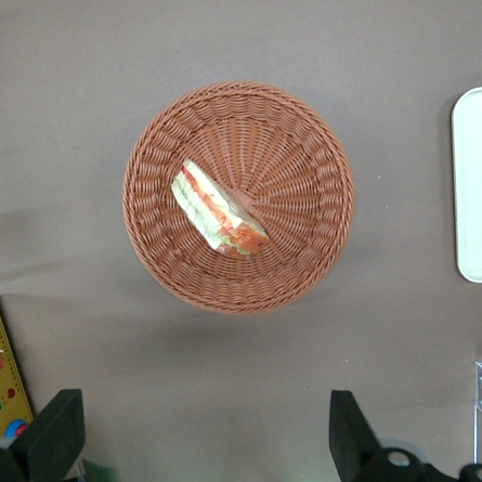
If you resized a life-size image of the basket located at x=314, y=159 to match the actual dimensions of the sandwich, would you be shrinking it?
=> Yes
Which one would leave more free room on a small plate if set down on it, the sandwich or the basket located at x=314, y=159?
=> The sandwich
